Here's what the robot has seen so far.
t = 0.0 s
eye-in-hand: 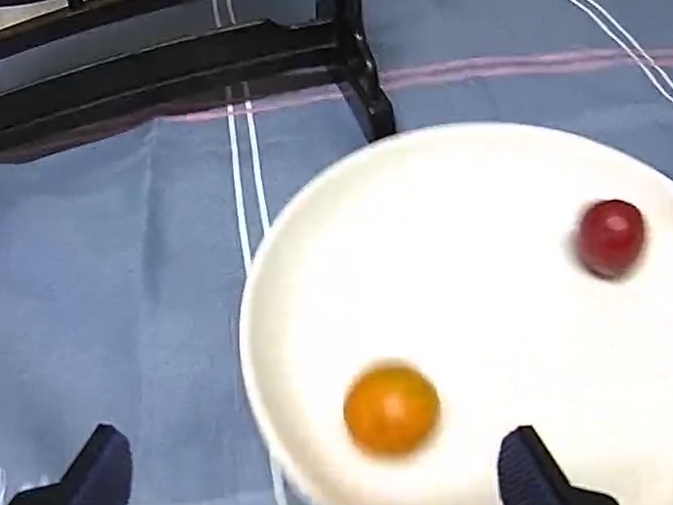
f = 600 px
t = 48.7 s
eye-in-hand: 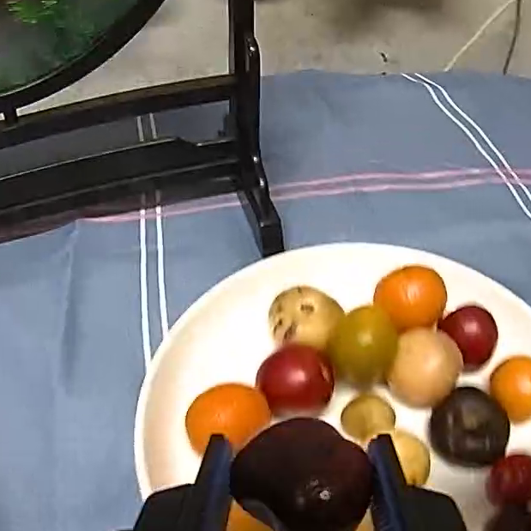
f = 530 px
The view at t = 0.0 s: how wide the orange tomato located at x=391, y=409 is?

Close to 36 millimetres.

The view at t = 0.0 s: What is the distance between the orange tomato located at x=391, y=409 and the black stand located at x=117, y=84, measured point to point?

It's about 288 millimetres.

